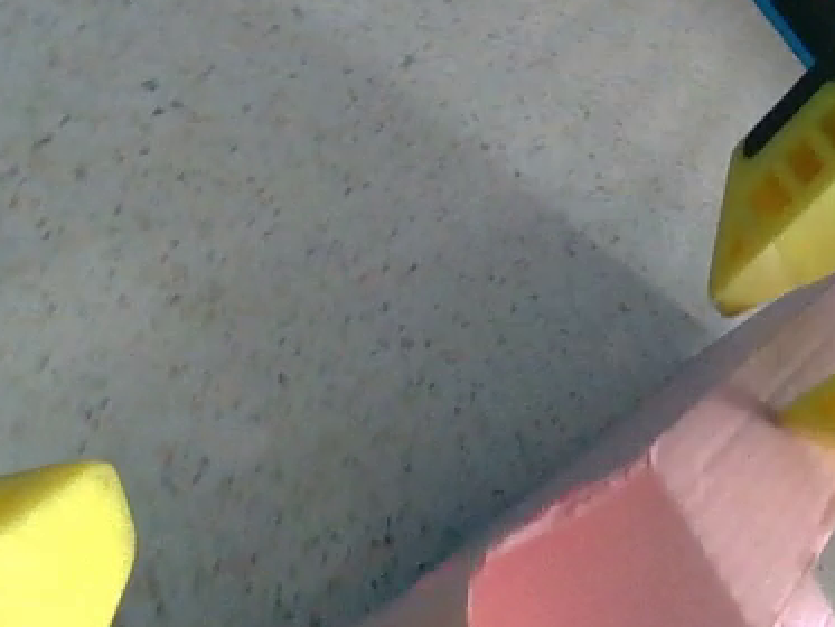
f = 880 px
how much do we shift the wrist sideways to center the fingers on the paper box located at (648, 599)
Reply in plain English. My estimate is 1.6 cm to the right.
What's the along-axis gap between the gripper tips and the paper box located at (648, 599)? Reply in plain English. About 3.3 cm along the axis.
